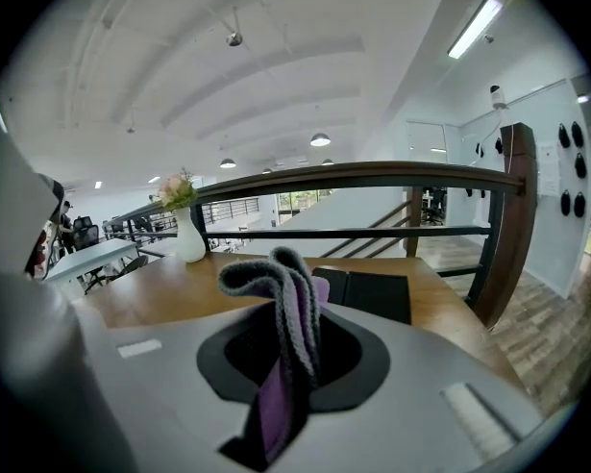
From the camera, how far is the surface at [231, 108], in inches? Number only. 138.2
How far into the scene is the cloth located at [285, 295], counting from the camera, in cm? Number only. 7.2
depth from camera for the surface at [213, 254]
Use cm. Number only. 69.3
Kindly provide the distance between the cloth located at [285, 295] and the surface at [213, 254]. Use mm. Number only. 748
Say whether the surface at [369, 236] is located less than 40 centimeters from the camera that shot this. no
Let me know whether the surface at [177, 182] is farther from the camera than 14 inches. yes
